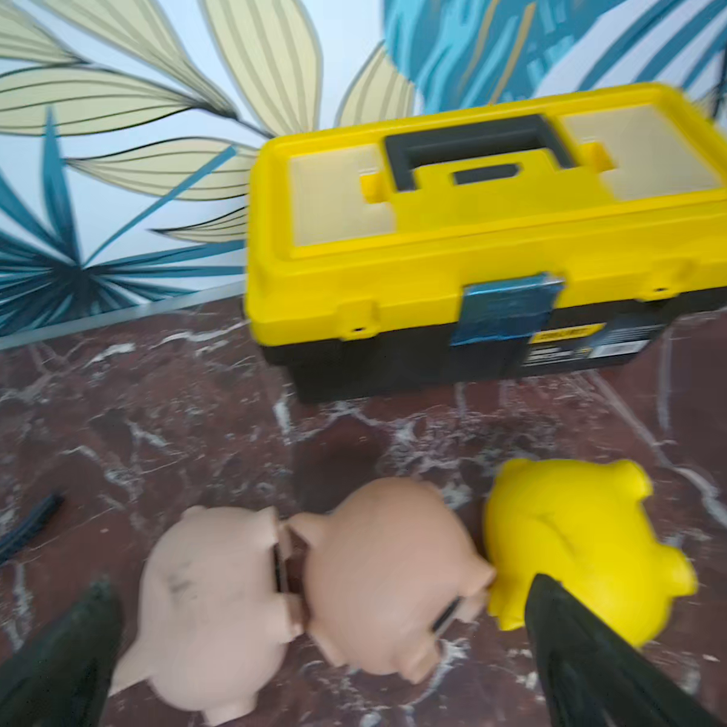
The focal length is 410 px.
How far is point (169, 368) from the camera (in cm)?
45.0
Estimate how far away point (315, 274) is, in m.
0.257
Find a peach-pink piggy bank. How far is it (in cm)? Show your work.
Location: (397, 574)
Endpoints: (309, 632), (462, 525)
Size in pixels = √((462 − 309)² + (632 − 525)²) = 187 px
Real size ≈ 11.6 cm
Depth = focal length × real size / size in pixels = 410 × 11.6 / 187 = 25.4 cm
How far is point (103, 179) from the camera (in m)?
0.396
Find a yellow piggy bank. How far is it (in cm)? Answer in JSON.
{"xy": [567, 526], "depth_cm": 25.0}
